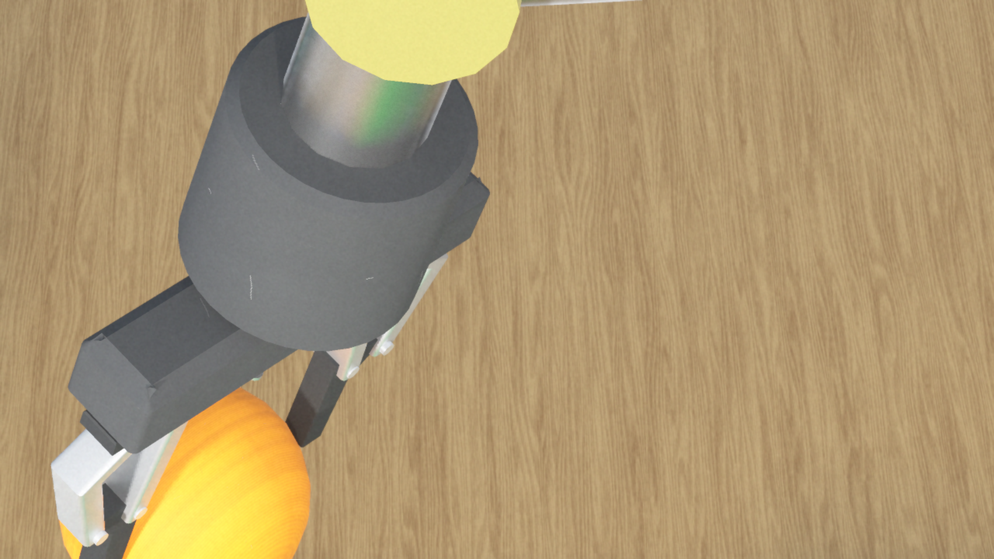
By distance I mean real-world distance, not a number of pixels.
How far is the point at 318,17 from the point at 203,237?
0.10 metres

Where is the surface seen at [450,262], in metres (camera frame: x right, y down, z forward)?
(-0.037, -0.014, 2.822)

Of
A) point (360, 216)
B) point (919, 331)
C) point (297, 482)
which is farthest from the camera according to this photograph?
point (919, 331)

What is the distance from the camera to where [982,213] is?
2.88m

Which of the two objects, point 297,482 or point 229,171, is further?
point 297,482

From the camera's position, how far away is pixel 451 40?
83.8 cm

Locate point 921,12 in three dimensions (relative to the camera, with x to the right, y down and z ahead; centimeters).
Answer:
(37.4, -23.6, 307.2)

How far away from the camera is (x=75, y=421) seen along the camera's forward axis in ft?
8.79

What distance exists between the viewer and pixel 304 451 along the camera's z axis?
2.67 meters

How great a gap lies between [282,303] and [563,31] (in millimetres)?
2137

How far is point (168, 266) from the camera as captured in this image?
2.81 m

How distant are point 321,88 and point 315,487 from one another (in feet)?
5.82

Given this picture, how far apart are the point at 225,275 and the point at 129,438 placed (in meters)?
0.05

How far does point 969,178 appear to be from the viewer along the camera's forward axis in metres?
2.91

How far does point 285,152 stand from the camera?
0.89 metres

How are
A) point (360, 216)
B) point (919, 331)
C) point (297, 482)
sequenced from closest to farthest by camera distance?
point (360, 216) → point (297, 482) → point (919, 331)

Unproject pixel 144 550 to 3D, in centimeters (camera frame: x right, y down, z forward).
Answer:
(-10.3, 7.9, 102.0)

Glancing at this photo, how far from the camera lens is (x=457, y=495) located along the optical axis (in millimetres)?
2635

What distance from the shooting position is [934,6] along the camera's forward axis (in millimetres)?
3078

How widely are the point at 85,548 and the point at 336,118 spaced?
0.19 meters

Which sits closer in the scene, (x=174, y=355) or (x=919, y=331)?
(x=174, y=355)

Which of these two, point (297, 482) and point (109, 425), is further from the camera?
point (297, 482)

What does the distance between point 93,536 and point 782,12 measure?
214.3cm
